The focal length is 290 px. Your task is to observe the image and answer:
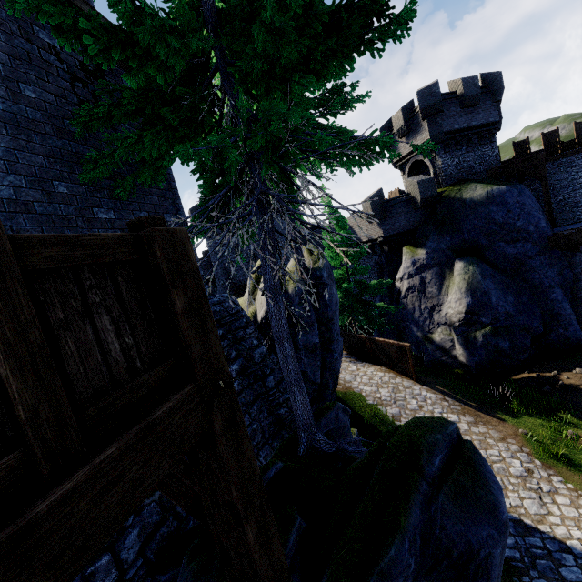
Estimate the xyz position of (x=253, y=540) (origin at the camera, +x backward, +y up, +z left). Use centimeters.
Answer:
(-207, -178, 27)

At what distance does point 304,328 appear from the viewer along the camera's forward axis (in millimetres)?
8180

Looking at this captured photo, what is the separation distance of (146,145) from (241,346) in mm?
4811

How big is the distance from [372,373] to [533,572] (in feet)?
29.6

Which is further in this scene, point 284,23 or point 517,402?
point 517,402

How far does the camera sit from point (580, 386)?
12.6 m

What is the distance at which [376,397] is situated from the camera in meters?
13.5

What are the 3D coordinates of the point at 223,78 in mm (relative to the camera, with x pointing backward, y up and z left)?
(-4707, 3435, 1096)

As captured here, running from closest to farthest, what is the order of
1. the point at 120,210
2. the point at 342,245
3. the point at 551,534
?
1. the point at 120,210
2. the point at 551,534
3. the point at 342,245

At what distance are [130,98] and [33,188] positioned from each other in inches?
78.2

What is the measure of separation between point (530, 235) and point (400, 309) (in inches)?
338

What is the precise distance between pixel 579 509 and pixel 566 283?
44.5 ft

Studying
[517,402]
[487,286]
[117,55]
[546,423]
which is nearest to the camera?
[117,55]

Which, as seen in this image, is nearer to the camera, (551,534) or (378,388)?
(551,534)

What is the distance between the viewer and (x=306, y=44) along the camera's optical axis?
3.66 metres

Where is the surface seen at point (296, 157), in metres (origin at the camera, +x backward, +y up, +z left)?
(-3.70, 1.69, -0.06)

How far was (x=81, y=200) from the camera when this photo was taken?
16.3 feet

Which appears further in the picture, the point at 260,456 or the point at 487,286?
the point at 487,286

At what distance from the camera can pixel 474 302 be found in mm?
16547

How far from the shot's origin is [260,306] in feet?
29.3

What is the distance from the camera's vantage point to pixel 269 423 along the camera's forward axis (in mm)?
7289

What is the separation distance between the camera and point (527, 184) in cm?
2259

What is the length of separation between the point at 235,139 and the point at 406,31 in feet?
7.99
